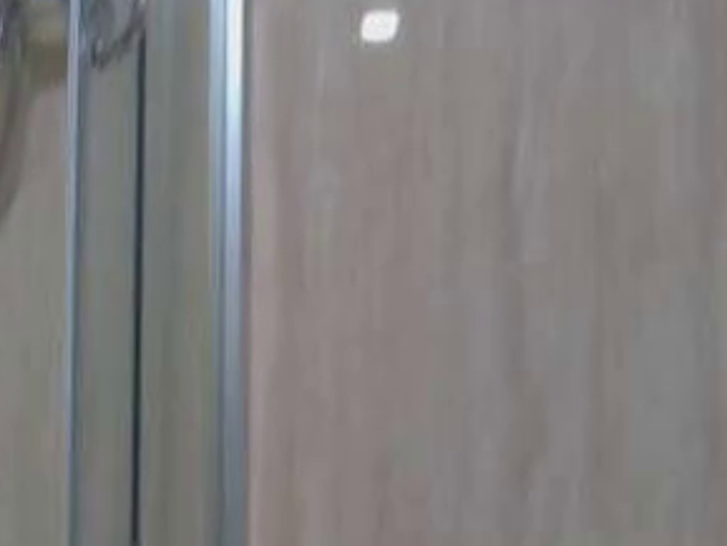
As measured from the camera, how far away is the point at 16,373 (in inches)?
40.32

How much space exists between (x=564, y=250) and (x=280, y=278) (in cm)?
35.9

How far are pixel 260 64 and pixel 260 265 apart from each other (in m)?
0.201

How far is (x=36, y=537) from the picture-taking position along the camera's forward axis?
101.0 cm

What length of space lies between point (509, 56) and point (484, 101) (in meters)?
0.055

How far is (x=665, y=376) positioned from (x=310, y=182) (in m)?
0.475

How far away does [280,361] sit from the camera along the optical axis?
3.345 ft

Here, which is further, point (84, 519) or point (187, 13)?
point (187, 13)

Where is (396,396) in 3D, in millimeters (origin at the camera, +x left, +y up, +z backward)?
(-38, -116, -1013)

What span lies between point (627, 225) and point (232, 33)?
52.9 centimetres

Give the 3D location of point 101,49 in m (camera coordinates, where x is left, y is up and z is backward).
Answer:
(0.213, 0.135, -0.652)

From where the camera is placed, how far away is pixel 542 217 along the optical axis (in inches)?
41.18

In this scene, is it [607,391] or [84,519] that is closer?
[84,519]

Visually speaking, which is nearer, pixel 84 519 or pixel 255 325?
pixel 84 519

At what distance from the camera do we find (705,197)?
1037mm

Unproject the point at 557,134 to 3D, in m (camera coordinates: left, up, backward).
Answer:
(-0.243, 0.131, -1.060)

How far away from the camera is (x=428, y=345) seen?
1024 mm

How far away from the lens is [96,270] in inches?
24.81

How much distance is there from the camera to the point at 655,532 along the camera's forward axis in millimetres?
972

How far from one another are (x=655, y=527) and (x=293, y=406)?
0.448 m

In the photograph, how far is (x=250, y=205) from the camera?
105.2 centimetres
